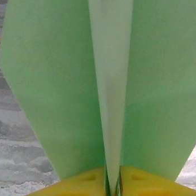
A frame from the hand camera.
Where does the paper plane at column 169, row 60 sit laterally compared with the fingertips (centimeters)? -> right 1.9 centimeters
